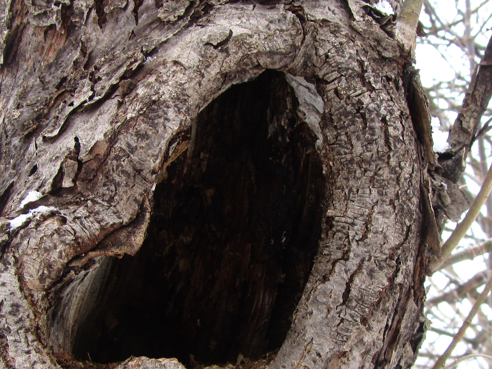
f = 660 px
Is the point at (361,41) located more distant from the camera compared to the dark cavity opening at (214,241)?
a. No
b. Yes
a.
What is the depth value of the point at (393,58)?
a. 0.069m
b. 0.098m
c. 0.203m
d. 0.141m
c.
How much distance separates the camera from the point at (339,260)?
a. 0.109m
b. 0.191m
b.
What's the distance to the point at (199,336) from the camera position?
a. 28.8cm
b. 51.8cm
a.
